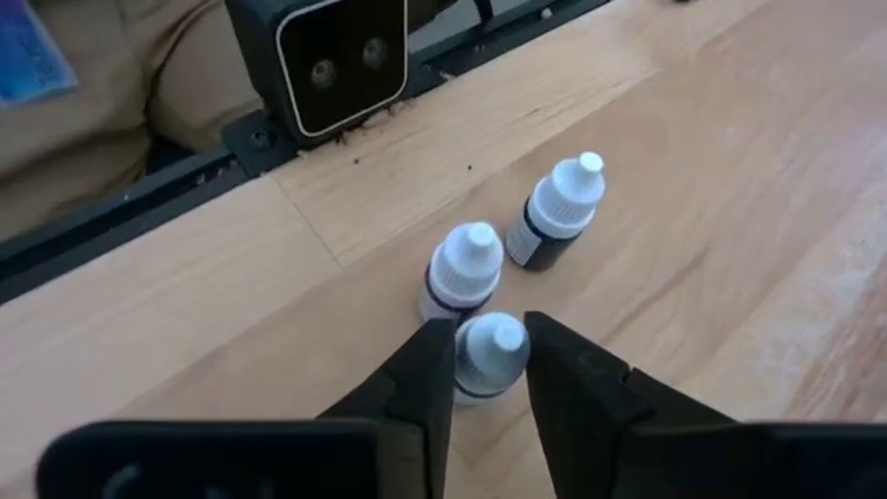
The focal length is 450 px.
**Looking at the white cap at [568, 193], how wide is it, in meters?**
Close to 0.016 m.

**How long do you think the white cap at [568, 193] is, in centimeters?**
I'd put the white cap at [568, 193] at 2.5 cm.

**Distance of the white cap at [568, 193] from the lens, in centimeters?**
Around 11.6 cm.

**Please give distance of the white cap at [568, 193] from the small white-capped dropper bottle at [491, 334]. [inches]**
The distance is about 1.7 in.

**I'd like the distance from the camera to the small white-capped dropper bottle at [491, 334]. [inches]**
Somewhere near 3.8 in.

